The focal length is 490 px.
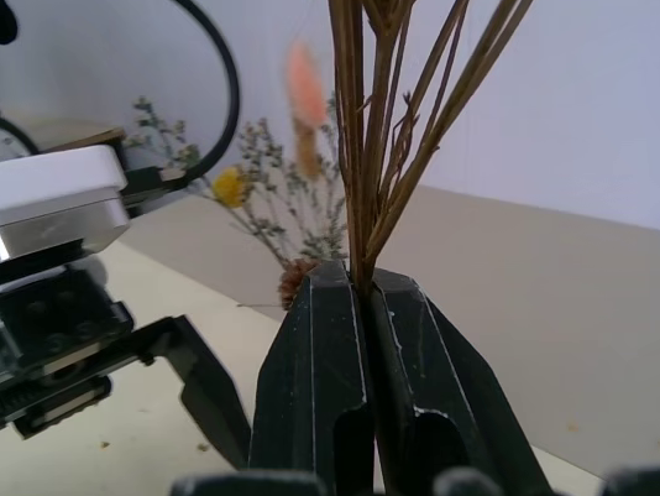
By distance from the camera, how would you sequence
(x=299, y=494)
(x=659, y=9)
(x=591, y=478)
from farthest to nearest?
(x=659, y=9) > (x=591, y=478) > (x=299, y=494)

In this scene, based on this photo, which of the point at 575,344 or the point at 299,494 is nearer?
the point at 299,494

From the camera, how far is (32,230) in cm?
13.8

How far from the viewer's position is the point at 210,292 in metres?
0.56

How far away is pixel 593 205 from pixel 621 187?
0.04 meters

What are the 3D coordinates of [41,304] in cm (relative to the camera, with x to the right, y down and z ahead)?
(-9.6, 1.9, 16.0)

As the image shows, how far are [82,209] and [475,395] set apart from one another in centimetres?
12.8

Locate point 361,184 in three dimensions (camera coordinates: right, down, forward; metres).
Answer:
(0.005, -0.011, 0.085)

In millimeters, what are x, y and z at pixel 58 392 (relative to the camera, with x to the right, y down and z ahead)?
(-101, 54, 179)

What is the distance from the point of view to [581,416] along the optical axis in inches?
14.62

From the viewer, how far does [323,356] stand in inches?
2.61

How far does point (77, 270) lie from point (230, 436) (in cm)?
8.5

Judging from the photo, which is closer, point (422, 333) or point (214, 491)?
point (214, 491)

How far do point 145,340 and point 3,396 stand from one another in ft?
0.17

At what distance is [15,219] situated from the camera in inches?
5.25

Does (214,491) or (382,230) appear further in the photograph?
(382,230)

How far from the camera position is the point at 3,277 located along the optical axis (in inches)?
5.87

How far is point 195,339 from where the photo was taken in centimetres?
19.6

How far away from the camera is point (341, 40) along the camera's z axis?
77 millimetres

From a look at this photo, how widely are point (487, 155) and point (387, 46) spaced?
2.213 ft

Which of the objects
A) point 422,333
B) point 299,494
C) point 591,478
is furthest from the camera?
point 591,478

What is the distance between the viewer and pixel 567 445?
1.154ft

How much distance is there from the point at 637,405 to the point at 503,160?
40.4 centimetres
